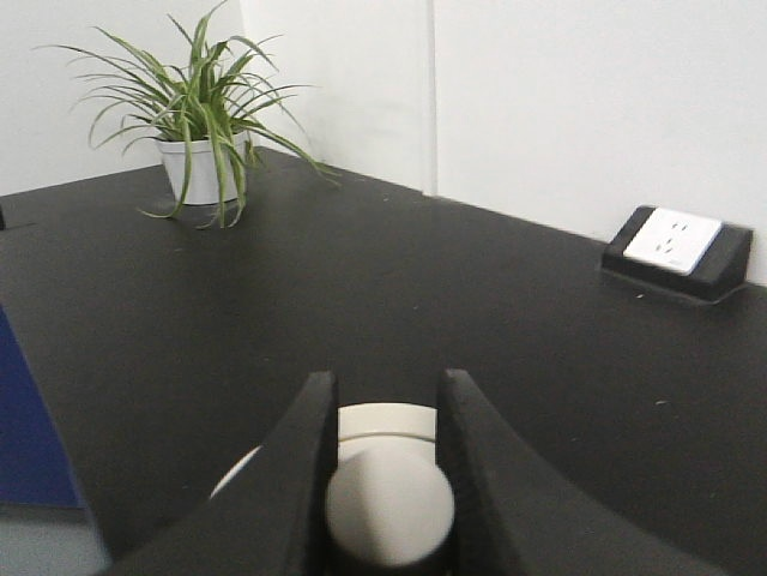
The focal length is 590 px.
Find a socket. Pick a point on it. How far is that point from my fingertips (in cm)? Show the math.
Where the fingertips would meet: at (382, 414), depth ≈ 12.0 cm
Socket: at (675, 239), depth ≈ 75.1 cm
Forward = object depth - fingertip depth = 75.1 - 12.0 = 63.1 cm
Right of the fingertips ≈ 36.8 cm
Down from the fingertips ≈ -6.3 cm
Total distance = sqrt(forward^2 + right^2 + down^2) = sqrt(63.1^2 + 36.8^2 + (-6.3)^2) = 73.3 cm
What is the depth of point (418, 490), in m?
0.10
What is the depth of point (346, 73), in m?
1.28
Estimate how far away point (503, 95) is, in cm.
96.5
